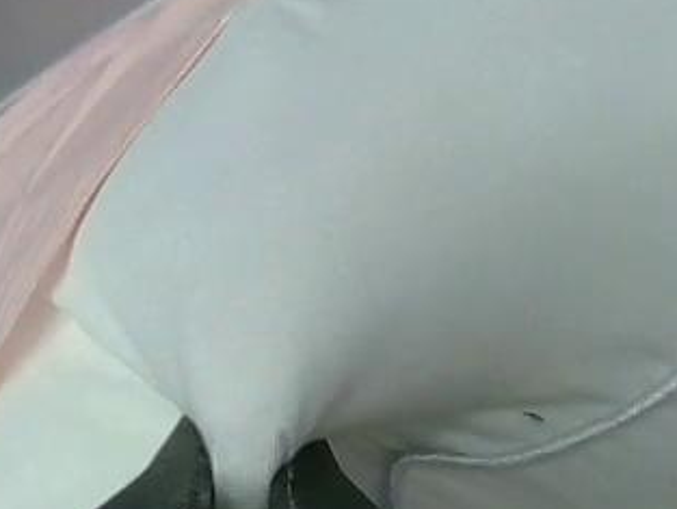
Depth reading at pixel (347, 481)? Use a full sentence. Relative to the camera, pixel (347, 481) sits at a depth of 0.100 metres.
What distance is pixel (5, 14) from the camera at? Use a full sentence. Relative to the camera, pixel (5, 14) sits at a depth of 0.740 metres.
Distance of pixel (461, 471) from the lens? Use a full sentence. Seen from the camera, pixel (461, 471) lies at a depth of 0.151 metres.
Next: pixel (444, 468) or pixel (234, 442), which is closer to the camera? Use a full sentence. Comparing pixel (444, 468) with pixel (234, 442), the nearer to the camera is pixel (234, 442).
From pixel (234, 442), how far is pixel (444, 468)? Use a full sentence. The distance from pixel (234, 442) to pixel (444, 468) is 0.052 metres.
